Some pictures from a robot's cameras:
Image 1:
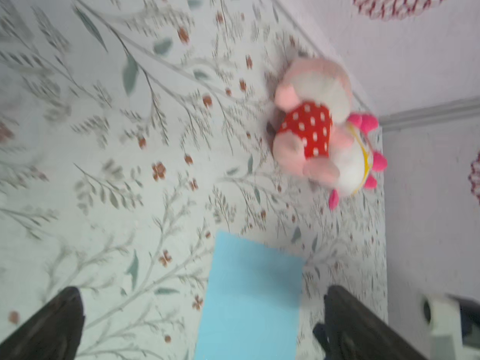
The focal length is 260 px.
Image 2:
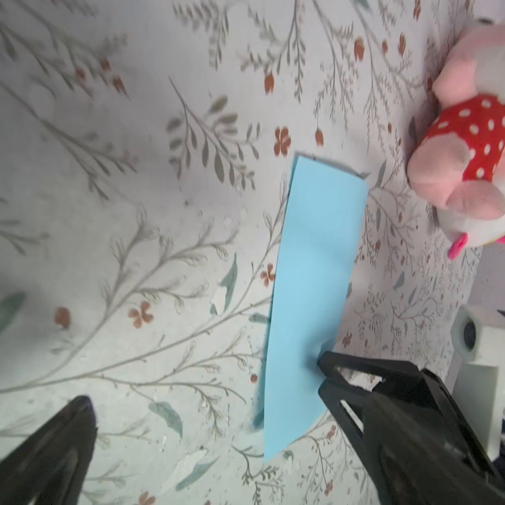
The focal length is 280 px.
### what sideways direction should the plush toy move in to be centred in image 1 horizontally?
Left

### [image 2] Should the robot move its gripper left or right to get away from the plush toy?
Left

